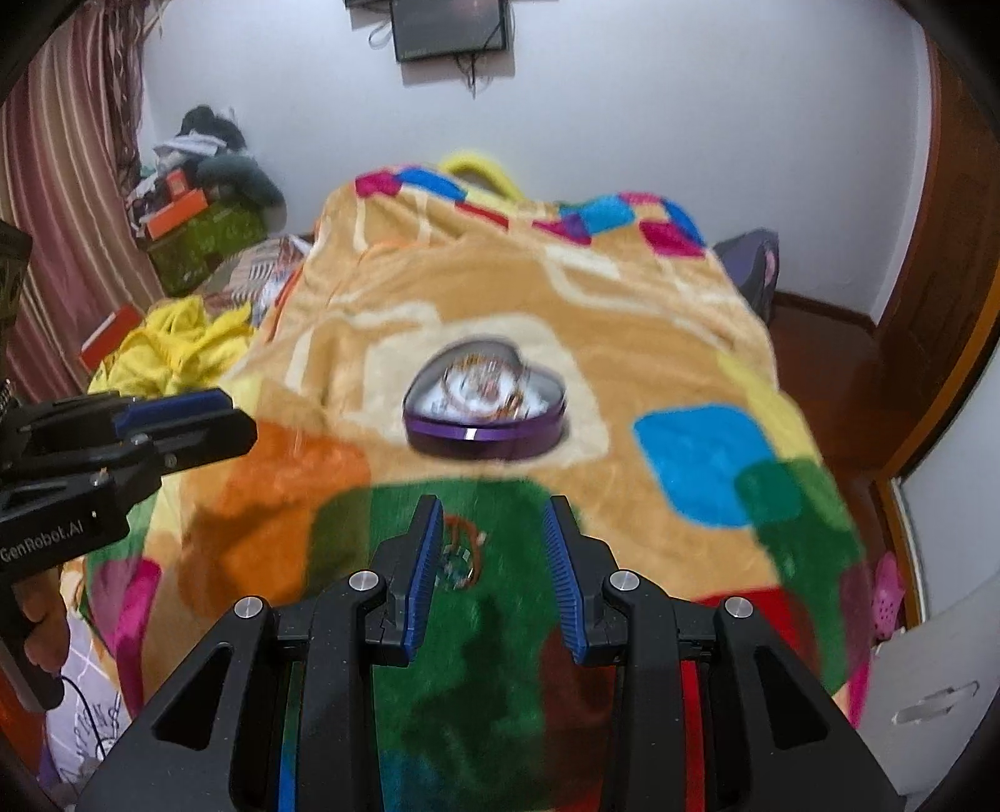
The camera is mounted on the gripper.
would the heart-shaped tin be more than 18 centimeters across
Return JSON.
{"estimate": false}
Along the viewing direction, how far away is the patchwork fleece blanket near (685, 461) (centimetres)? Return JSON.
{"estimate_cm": 21.7}
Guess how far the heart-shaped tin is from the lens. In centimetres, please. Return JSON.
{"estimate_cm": 25.0}
